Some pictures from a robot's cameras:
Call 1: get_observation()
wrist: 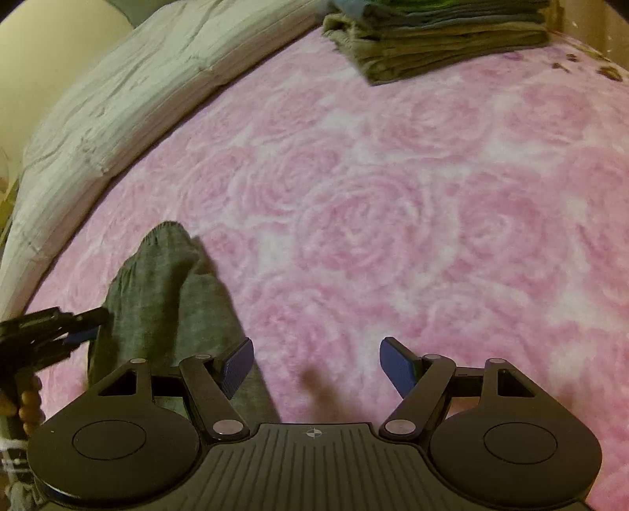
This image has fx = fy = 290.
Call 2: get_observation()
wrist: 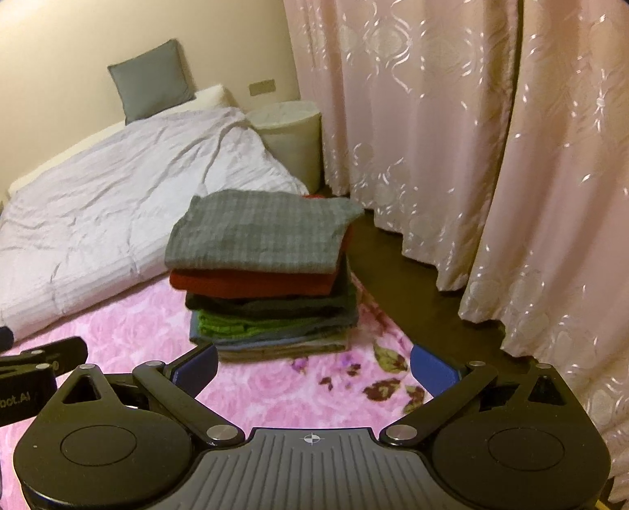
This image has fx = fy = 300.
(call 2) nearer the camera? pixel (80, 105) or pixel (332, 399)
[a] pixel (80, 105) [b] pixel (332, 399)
b
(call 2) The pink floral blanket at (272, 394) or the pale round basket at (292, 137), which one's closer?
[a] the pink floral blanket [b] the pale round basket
a
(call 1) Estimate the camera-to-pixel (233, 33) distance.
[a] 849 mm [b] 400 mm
b
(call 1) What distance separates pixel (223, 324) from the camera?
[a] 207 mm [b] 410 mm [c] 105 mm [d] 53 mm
a
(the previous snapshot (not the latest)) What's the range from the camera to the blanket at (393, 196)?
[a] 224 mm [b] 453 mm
a
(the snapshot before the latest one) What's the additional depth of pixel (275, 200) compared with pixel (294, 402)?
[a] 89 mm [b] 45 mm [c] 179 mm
a
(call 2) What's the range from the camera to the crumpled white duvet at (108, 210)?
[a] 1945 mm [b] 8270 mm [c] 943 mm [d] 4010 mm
c
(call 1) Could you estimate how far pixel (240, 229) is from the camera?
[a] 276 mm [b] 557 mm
a
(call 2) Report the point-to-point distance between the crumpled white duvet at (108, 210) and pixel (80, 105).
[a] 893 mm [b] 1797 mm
a
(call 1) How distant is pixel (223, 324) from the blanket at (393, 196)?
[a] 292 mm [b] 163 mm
b
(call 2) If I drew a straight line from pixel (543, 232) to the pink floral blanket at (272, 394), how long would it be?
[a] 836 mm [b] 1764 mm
a
